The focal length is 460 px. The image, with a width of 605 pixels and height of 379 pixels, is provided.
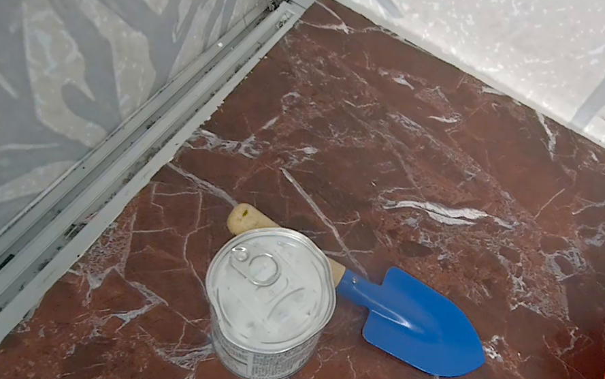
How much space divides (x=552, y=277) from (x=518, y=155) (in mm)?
129

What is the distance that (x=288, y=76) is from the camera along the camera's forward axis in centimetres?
46.2

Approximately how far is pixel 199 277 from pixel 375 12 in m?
0.381

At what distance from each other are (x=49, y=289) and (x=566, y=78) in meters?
0.523

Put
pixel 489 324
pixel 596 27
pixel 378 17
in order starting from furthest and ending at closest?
pixel 378 17
pixel 596 27
pixel 489 324

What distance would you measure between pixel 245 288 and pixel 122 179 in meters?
0.186

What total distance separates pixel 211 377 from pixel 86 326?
8.4 cm

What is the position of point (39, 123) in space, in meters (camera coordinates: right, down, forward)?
(-0.192, -0.044, 0.385)

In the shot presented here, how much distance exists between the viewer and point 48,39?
1.183ft

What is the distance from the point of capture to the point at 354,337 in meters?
0.326

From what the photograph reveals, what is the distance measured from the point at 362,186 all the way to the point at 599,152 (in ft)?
0.945

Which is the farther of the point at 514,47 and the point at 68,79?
the point at 514,47

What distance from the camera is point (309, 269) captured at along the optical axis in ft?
0.935

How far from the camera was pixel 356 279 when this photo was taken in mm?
332

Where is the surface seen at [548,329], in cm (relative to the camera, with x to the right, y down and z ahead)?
(20.4, 10.8, 34.5)

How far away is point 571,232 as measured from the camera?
404 millimetres

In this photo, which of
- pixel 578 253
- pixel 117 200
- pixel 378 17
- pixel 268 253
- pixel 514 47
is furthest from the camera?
pixel 378 17

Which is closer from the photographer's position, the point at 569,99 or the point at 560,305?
the point at 560,305

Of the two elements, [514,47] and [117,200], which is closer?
[117,200]

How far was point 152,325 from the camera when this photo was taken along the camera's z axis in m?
0.316

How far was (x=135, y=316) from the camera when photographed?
31.8cm

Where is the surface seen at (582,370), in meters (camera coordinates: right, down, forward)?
(0.225, 0.136, 0.328)

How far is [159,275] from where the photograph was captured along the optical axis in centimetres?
33.6
